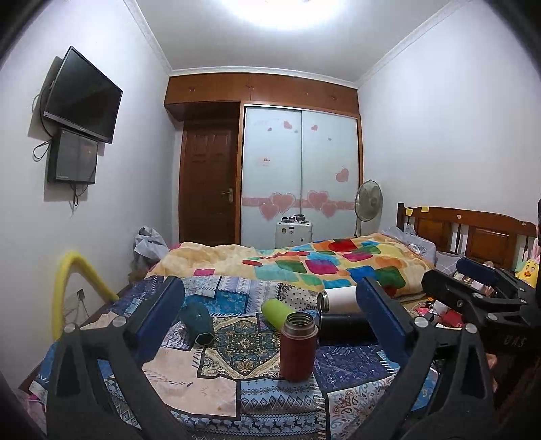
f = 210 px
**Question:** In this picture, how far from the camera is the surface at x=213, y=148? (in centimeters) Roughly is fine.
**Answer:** I'd say 282 cm.

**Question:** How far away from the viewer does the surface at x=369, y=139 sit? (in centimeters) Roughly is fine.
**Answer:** The camera is 223 cm from the surface at x=369, y=139.

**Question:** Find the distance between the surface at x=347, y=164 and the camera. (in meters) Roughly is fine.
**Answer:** Close to 2.42 m.

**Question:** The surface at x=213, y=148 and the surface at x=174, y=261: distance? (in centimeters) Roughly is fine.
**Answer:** Close to 231 cm.

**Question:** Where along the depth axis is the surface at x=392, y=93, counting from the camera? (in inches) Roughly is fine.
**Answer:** Roughly 63 in from the viewpoint.

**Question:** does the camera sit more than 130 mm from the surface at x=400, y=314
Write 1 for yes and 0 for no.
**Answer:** 0

